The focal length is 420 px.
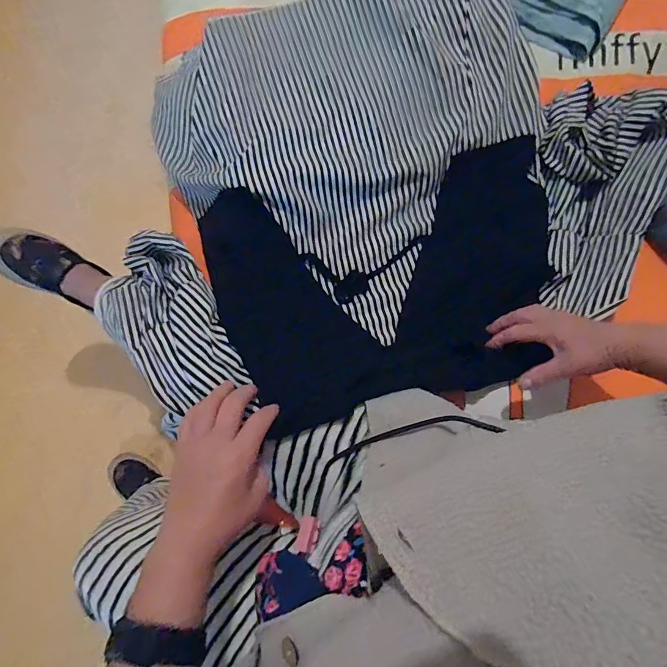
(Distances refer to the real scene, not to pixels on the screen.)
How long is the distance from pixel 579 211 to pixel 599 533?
51.6 cm

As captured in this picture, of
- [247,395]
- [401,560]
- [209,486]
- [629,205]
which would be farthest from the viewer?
[629,205]

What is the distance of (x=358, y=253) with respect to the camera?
0.56 metres

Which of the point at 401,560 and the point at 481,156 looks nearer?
the point at 401,560

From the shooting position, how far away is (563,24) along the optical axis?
0.63 metres

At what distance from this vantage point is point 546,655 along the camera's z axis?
0.537ft

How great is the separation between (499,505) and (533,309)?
0.38 meters

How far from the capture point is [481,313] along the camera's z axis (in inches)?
21.54

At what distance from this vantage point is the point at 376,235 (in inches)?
22.15

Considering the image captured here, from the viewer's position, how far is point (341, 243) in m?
0.56

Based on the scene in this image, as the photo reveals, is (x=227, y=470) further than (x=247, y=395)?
No

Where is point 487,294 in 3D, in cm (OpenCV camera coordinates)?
(20.4, -5.2, 55.5)

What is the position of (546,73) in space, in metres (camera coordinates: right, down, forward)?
(0.338, -0.413, 0.666)

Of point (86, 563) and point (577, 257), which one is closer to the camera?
point (86, 563)

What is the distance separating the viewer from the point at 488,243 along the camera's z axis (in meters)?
0.57

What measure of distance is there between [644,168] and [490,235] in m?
0.20

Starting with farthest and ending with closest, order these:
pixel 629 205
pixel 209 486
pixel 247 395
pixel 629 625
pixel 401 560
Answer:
1. pixel 629 205
2. pixel 247 395
3. pixel 209 486
4. pixel 401 560
5. pixel 629 625

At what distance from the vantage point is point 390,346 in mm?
527

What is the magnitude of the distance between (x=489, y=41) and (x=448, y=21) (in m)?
0.06

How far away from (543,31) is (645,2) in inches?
9.32

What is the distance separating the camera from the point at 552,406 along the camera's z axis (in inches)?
20.72

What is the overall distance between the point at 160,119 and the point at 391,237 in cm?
36.0

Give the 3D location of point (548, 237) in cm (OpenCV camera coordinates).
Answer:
(29.3, -13.2, 57.1)
